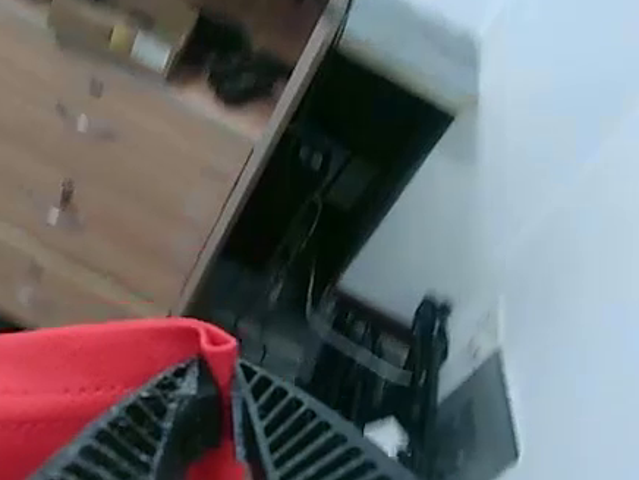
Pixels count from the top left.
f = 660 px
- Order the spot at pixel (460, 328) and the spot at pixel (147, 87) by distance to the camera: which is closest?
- The spot at pixel (147, 87)
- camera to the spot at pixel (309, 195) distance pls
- 1.48 m
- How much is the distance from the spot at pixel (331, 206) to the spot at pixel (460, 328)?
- 0.38 m
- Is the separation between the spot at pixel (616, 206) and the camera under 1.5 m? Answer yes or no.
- Yes
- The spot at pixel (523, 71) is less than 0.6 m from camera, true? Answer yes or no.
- No
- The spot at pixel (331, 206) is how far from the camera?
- 1.50 m
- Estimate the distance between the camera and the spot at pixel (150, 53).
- 0.89 m
